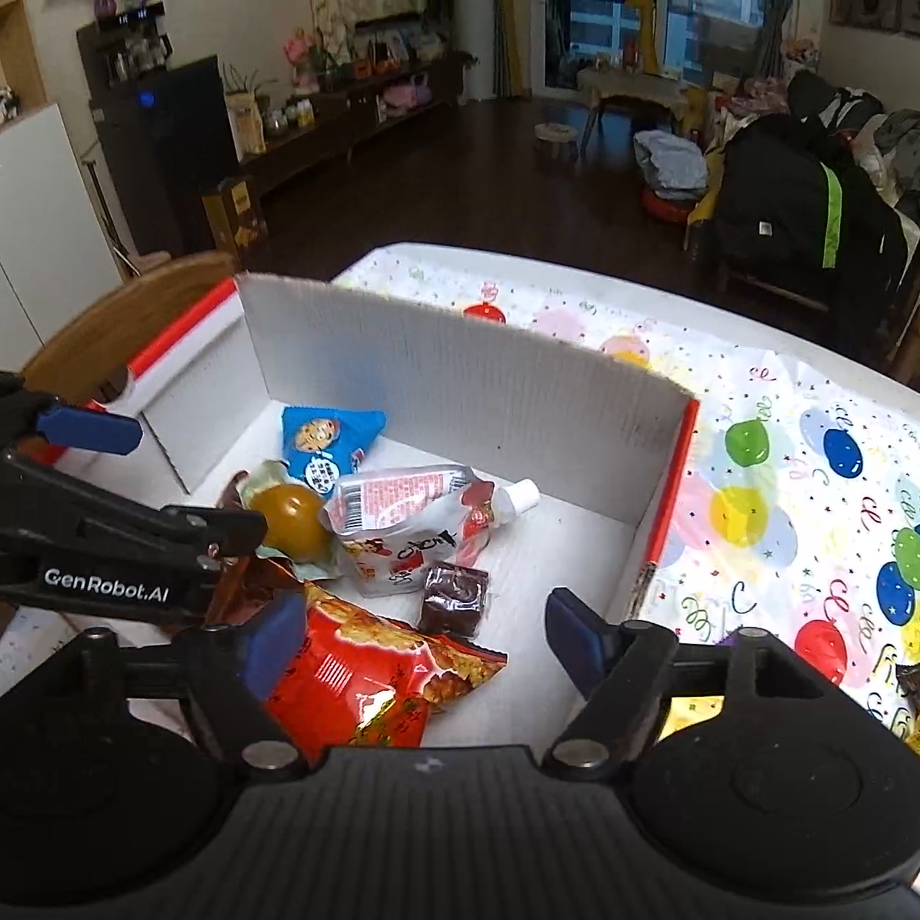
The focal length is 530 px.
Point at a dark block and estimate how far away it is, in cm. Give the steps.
Position in the image: (455, 599)
Edges: (423, 596), (484, 605)
Apparent size = sqrt((484 - 423)**2 + (605 - 596)**2) = 62 px
Physical size ~ 2.9 cm
Depth = focal length * physical size / apparent size = 530 * 2.9 / 62 = 24.8 cm
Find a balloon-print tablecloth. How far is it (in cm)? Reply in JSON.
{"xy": [821, 496], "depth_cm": 29.2}
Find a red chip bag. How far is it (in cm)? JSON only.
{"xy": [376, 680], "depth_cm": 19.3}
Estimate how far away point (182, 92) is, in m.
1.467
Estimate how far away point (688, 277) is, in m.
1.726
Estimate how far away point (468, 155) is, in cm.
263.4
